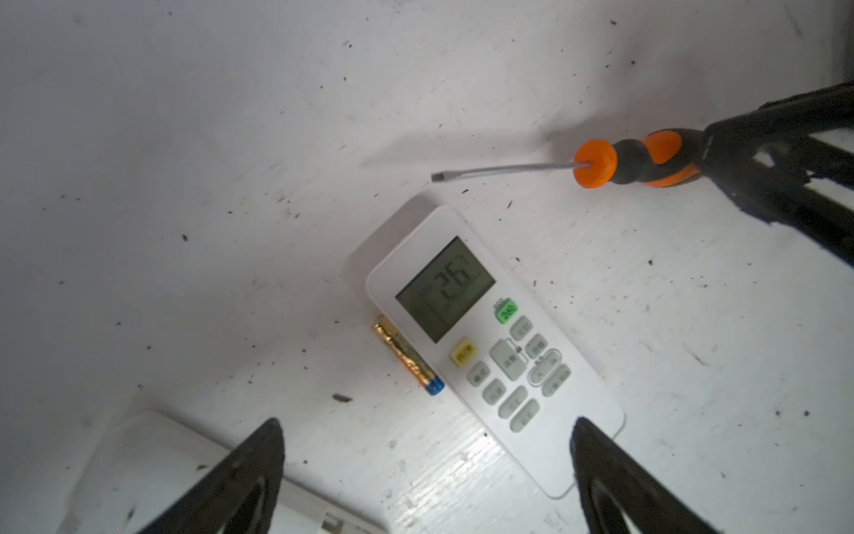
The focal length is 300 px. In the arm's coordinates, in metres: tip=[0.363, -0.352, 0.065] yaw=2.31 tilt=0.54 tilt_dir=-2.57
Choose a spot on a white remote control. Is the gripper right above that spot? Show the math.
White remote control: at (491, 342)
Going straight down, the gripper lands at: (411, 380)
Gap right in the picture ~ 0.035 m
Gap up in the picture ~ 0.019 m
Picture right, in the arm's axes = (cos(yaw), sin(yaw)) = (cos(2.31), sin(2.31)) = (-0.674, 0.739)
Picture up, in the arm's axes = (-sin(yaw), cos(yaw)) = (-0.739, -0.674)
Move = gap right * picture right + gap up * picture up = 0.035 * (-0.674, 0.739) + 0.019 * (-0.739, -0.674) = (-0.038, 0.013) m
Target = tip + move = (0.363, -0.352) + (-0.038, 0.013) = (0.325, -0.339) m
Distance to move = sqrt((-0.038)**2 + 0.013**2) = 0.040 m
Lined up (within 0.02 m)? 0.040 >= 0.02, so no
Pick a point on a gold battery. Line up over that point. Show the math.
Gold battery: at (408, 357)
Going straight down, the gripper lands at: (411, 380)
Gap right in the picture ~ -0.001 m
Gap up in the picture ~ 0.012 m
Picture right, in the arm's axes = (cos(yaw), sin(yaw)) = (cos(2.31), sin(2.31)) = (-0.674, 0.739)
Picture up, in the arm's axes = (-sin(yaw), cos(yaw)) = (-0.739, -0.674)
Move = gap right * picture right + gap up * picture up = -0.001 * (-0.674, 0.739) + 0.012 * (-0.739, -0.674) = (-0.008, -0.009) m
Target = tip + move = (0.363, -0.352) + (-0.008, -0.009) = (0.355, -0.361) m
Distance to move = sqrt((-0.008)**2 + (-0.009)**2) = 0.012 m
Lined up before moving (within 0.02 m)? 0.012 < 0.02, so yes
